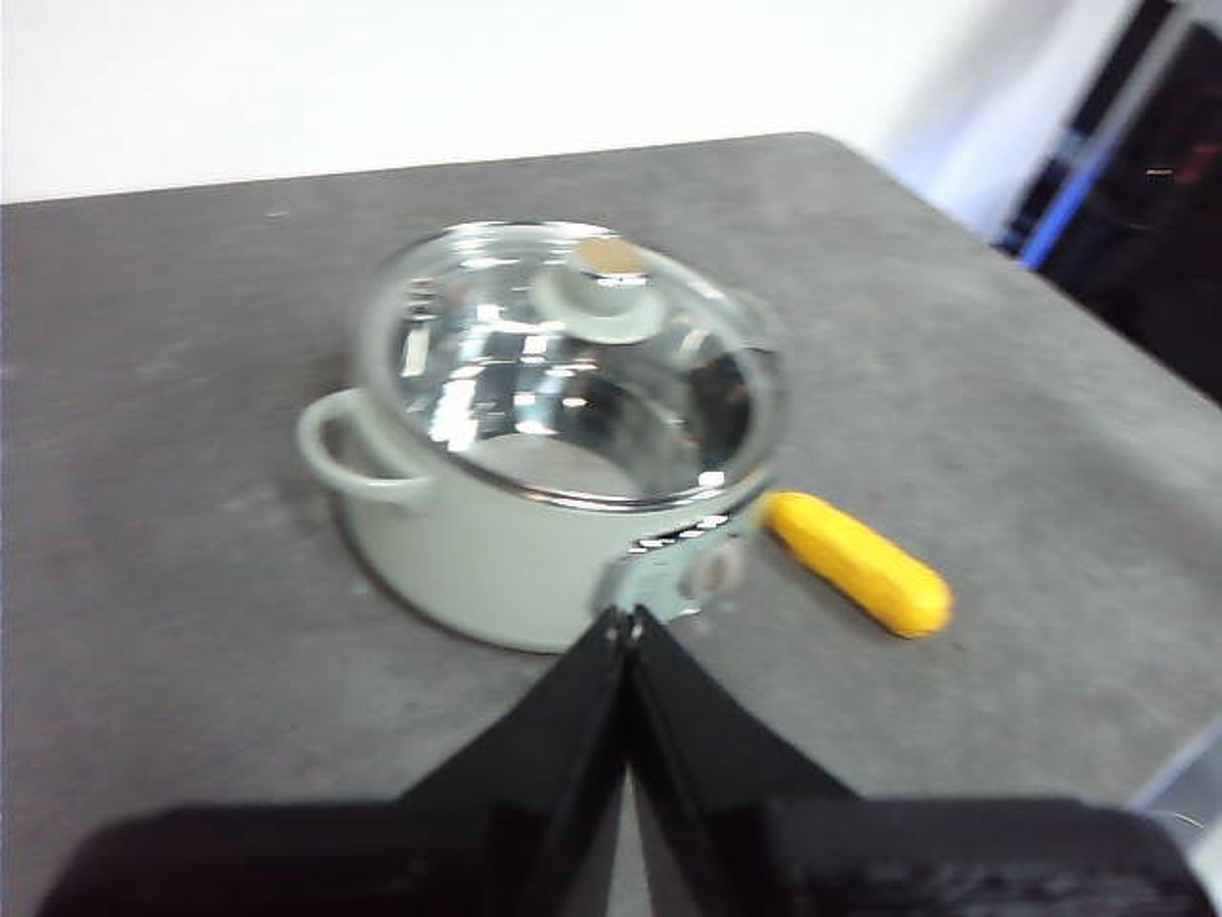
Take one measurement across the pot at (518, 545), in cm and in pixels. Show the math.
Real span ≈ 22.5 cm
Edge pixels: (437, 623), (648, 249)
Apparent span = √((648 − 437)² + (623 − 249)²) = 429 px
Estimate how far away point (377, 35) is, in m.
0.750
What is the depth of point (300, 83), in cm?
74.2
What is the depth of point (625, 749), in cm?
11.8
